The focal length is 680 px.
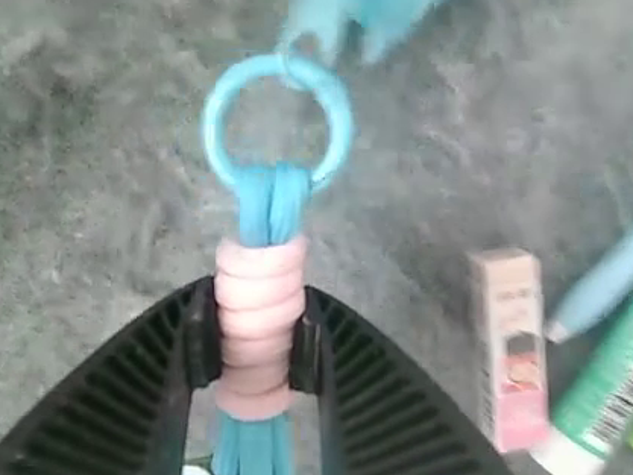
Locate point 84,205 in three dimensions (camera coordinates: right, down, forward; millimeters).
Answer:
(-67, -9, 197)

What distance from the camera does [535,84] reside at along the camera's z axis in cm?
21.3

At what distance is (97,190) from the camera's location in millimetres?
197

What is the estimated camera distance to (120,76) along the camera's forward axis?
0.632ft

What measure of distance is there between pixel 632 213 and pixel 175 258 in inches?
5.69

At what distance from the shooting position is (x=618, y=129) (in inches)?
8.57

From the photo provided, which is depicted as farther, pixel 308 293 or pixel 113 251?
pixel 113 251

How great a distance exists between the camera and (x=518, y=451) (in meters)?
0.227

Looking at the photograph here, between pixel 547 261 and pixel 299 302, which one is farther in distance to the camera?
pixel 547 261

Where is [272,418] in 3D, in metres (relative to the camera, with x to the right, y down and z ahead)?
(-0.009, 0.035, 0.136)

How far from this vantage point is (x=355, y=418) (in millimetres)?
100

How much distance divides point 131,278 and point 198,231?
0.079ft

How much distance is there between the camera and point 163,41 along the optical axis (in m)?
0.193

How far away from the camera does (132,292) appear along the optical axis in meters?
0.202

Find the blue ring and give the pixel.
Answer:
(277, 123)

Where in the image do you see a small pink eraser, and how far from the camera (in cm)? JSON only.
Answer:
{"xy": [509, 351], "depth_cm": 20.5}

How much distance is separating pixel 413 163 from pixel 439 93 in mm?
23

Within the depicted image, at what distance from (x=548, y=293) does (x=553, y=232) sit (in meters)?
0.019

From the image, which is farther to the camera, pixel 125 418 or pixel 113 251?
pixel 113 251
